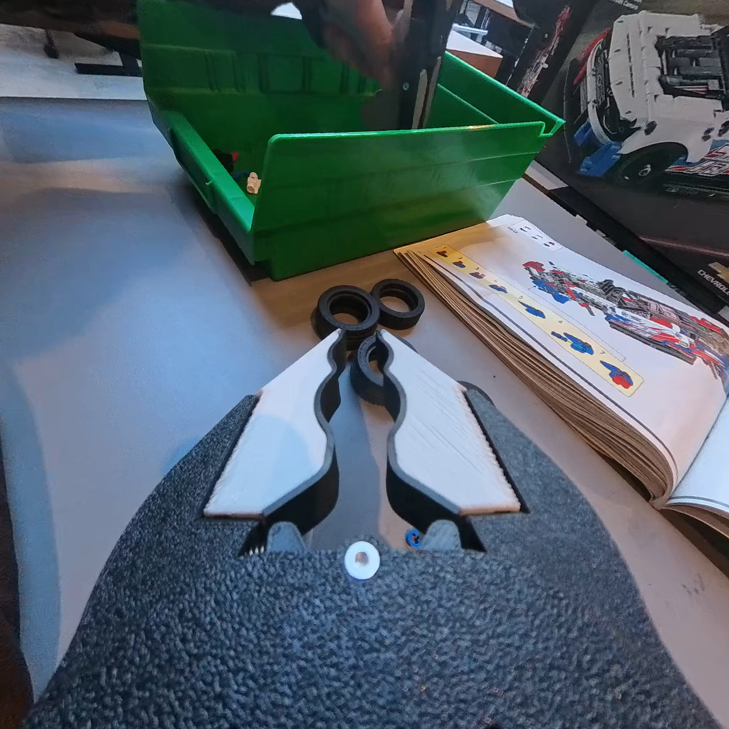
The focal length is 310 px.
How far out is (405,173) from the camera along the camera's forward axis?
0.697 feet

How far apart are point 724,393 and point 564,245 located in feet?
0.696

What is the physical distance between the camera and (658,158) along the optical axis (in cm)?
38.1

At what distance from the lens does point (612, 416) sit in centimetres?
19.2

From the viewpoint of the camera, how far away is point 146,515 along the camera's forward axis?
0.062 m

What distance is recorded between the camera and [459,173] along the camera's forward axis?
9.72 inches

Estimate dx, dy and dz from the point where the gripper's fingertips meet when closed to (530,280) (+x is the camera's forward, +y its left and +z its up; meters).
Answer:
(0.116, -0.147, 0.059)

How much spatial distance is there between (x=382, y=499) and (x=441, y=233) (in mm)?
265

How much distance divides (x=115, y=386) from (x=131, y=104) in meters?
0.360

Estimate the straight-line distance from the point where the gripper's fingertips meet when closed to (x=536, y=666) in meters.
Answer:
0.127

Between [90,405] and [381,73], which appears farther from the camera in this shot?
[381,73]

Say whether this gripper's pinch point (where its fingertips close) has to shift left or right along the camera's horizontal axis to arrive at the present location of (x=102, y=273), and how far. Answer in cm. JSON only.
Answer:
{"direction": "left", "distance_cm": 17.7}

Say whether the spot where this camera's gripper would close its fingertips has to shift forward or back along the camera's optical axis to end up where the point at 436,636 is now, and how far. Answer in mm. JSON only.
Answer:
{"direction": "back", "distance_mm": 109}

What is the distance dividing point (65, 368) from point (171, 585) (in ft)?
0.590

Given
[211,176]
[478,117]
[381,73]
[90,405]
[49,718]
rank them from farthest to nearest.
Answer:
[478,117] → [381,73] → [211,176] → [90,405] → [49,718]

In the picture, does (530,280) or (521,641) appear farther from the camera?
(530,280)

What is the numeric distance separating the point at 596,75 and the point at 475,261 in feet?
1.241

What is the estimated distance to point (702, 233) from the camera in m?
0.366

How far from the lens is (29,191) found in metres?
0.234

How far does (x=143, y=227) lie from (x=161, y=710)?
0.956ft

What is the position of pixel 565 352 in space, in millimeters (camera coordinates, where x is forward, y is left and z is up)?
(215, -141, 9)

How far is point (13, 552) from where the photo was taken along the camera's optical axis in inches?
4.89

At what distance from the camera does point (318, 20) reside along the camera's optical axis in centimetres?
23.6

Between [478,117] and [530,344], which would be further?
[478,117]

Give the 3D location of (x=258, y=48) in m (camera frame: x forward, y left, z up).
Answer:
(0.271, 0.094, 0.280)

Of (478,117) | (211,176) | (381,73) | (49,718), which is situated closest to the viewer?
(49,718)

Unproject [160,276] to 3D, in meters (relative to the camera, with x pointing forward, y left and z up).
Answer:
(0.216, 0.144, 0.062)
